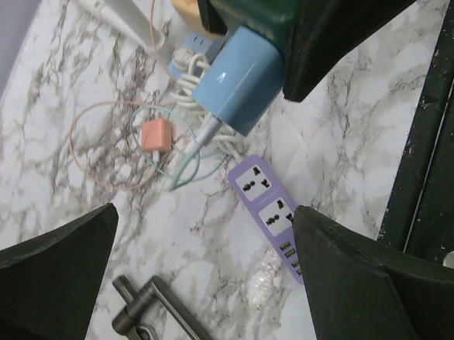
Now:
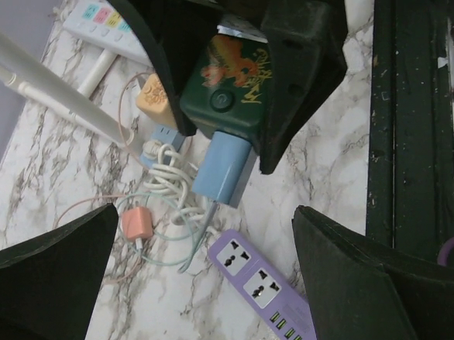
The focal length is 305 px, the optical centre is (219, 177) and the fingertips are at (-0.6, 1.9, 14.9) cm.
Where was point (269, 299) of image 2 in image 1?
[282, 228]
